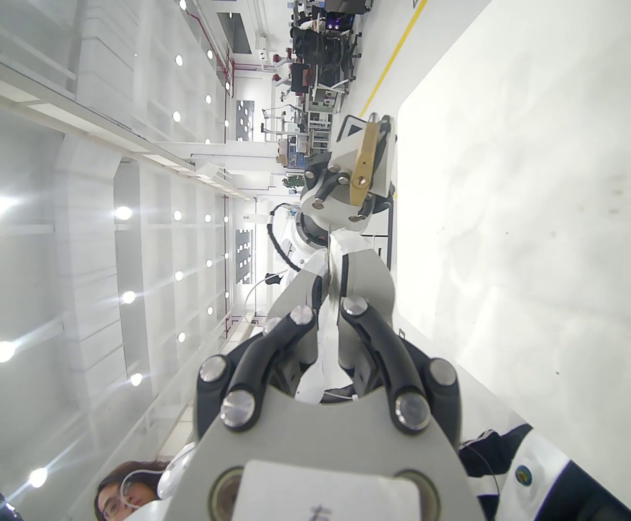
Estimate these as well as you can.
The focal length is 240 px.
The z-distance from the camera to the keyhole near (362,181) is 156 millimeters.
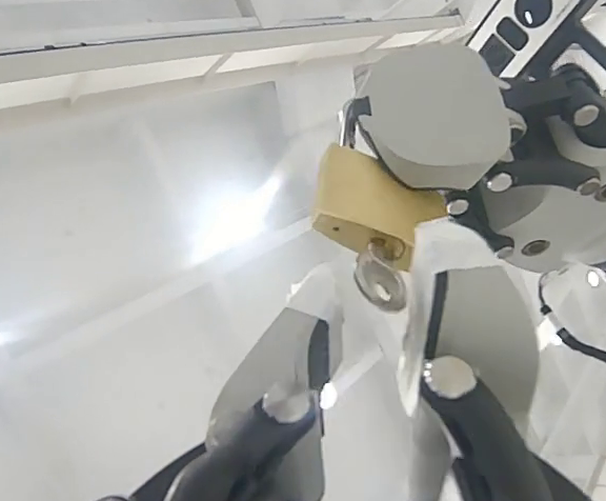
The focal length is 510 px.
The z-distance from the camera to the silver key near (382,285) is 146 millimeters.
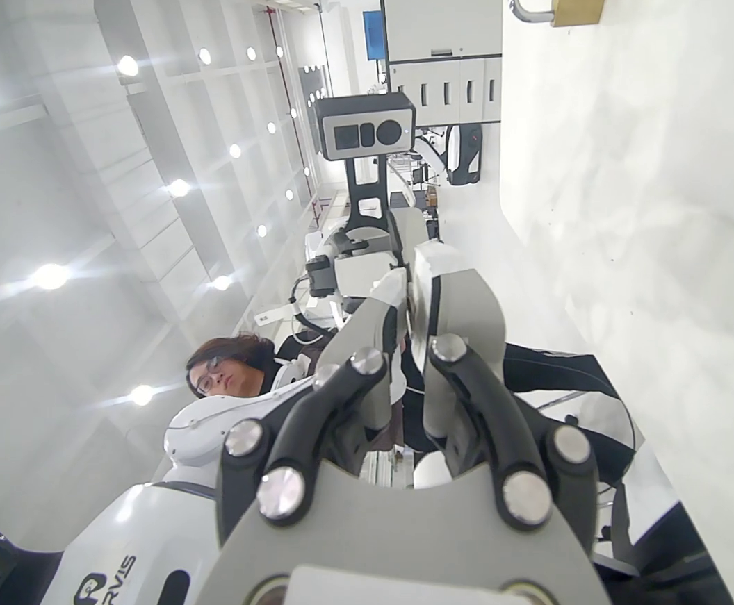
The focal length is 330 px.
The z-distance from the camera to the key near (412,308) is 121 millimeters.
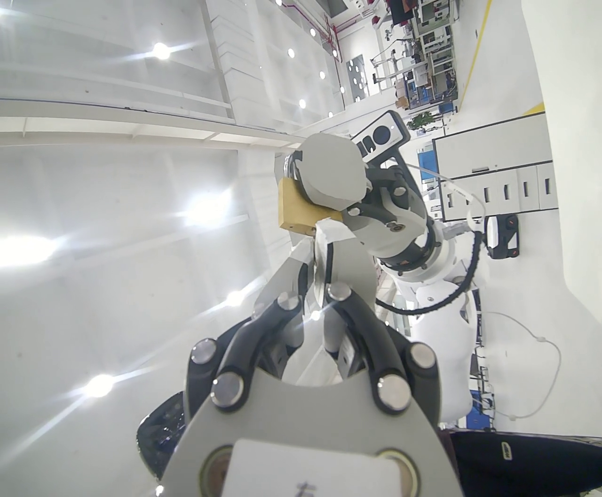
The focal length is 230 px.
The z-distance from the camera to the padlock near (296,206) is 146 millimeters.
